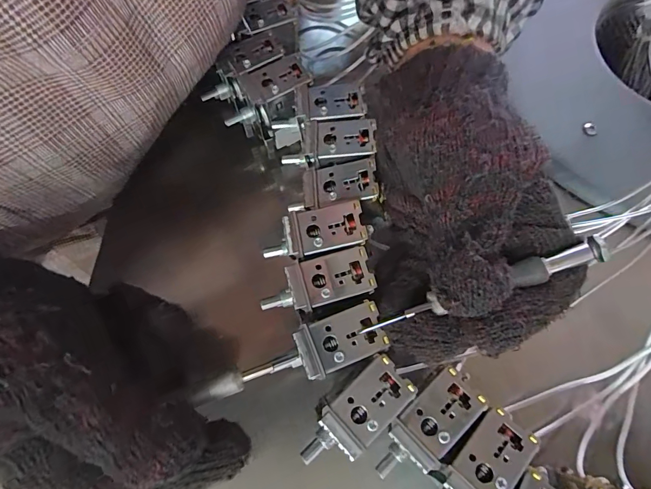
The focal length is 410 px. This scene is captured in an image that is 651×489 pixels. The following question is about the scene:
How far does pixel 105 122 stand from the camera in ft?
0.62

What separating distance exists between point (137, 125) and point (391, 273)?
0.14 metres

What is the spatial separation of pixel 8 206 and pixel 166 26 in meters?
0.12

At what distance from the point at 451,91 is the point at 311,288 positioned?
0.10m

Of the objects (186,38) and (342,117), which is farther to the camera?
(342,117)

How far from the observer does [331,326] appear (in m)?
0.18

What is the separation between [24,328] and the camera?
149mm

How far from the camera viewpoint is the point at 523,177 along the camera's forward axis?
0.504 feet

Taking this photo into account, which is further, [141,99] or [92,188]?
[92,188]

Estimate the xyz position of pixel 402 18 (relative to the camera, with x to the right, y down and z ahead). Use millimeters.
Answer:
(37, -110, 198)

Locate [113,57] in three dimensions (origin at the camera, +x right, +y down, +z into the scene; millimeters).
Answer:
(-86, -76, 164)

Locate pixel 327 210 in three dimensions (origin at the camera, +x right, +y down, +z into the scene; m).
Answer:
(0.001, -0.016, 0.197)

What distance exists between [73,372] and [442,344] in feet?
0.45

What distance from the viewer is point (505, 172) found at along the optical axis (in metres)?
0.15

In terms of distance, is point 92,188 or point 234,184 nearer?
point 92,188

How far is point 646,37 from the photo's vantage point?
28.0cm

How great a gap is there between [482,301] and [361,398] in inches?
2.50

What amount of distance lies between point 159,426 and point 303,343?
0.06 m

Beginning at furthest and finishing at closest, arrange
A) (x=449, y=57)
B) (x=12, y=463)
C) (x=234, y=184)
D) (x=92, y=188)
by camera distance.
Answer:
1. (x=234, y=184)
2. (x=92, y=188)
3. (x=449, y=57)
4. (x=12, y=463)

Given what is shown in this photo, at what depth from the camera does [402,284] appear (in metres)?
0.18

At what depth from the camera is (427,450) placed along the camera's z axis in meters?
0.16

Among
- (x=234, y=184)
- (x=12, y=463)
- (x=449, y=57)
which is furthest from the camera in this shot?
(x=234, y=184)

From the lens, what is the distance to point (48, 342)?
5.80 inches
